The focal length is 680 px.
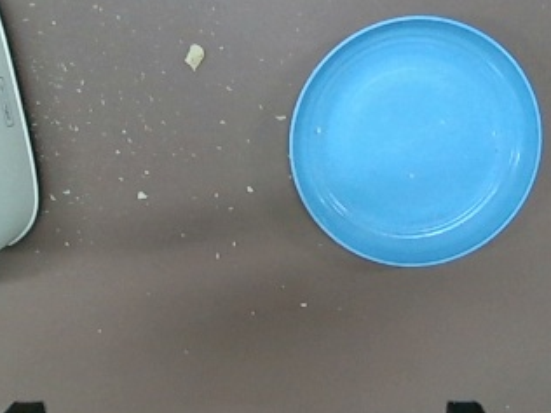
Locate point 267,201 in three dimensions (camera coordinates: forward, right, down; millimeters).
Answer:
(562, -6, -5)

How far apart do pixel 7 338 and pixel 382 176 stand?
1.144 ft

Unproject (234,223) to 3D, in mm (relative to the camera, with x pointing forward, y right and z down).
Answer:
(567, -34, 14)

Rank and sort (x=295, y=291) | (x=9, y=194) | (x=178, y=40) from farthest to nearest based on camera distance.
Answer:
(x=295, y=291) → (x=178, y=40) → (x=9, y=194)

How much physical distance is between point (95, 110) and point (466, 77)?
11.77 inches

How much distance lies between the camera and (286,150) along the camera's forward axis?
0.552 m

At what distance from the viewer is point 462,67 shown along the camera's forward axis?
0.525 m

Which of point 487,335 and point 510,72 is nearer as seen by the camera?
point 510,72

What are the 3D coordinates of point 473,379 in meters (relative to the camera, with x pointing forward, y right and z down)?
(0.599, 0.174, 0.151)

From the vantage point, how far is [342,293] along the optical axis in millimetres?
581

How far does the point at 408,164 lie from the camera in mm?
549

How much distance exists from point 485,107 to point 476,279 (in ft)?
0.486

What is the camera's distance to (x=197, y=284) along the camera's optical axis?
0.580 meters

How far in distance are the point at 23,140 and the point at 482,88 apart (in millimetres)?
363

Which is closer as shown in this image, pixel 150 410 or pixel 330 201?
pixel 330 201

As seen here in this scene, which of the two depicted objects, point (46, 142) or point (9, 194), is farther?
point (46, 142)

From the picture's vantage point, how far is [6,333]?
59.2 cm

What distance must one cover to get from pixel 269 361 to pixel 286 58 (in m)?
0.260

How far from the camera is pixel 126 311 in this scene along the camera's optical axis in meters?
0.586

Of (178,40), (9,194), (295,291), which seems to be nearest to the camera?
(9,194)

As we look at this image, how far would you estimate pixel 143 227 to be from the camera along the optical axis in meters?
0.568

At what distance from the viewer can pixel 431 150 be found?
0.546 m

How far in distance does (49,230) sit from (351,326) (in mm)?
267
